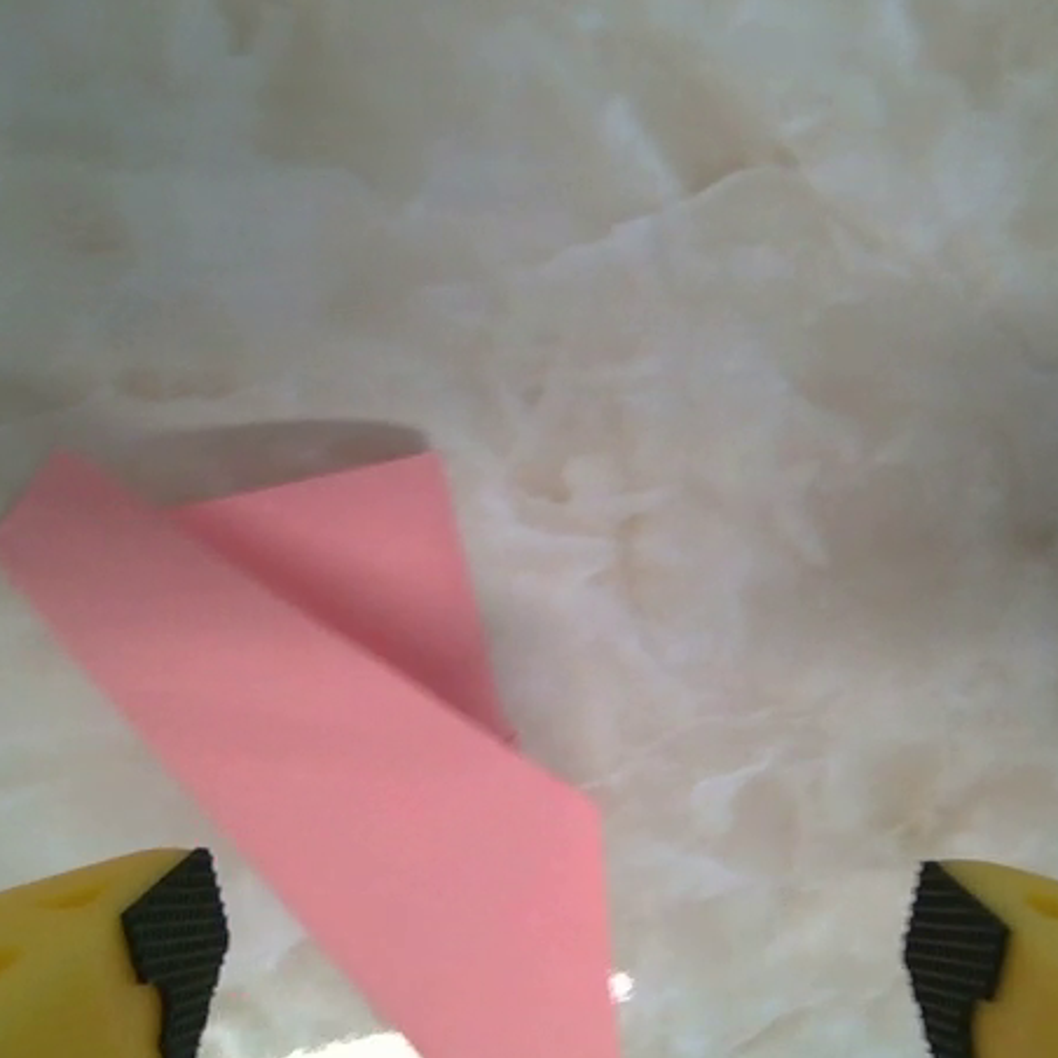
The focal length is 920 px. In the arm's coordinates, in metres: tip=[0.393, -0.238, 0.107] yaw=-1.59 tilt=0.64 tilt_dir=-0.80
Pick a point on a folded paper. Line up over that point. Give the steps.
Folded paper: pixel (328, 768)
Spot straight below the gripper: (340, 738)
Gap right in the picture ≈ -0.002 m
Gap up in the picture ≈ -0.006 m
Picture right, in the arm's axes = (cos(yaw), sin(yaw)) = (cos(-1.59), sin(-1.59)) = (-0.019, -1.000)
Picture up, in the arm's axes = (-sin(yaw), cos(yaw)) = (1.000, -0.019)
Move = gap right × picture right + gap up × picture up = -0.002 × (-0.019, -1.000) + (-0.006) × (1.000, -0.019) = (-0.006, 0.002) m
New position = tip + move = (0.393, -0.238) + (-0.006, 0.002) = (0.387, -0.236) m
Length of the move = √((-0.006)² + 0.002²) = 0.006 m
Lined up already (within 0.02 m)? 0.006 < 0.02, so yes
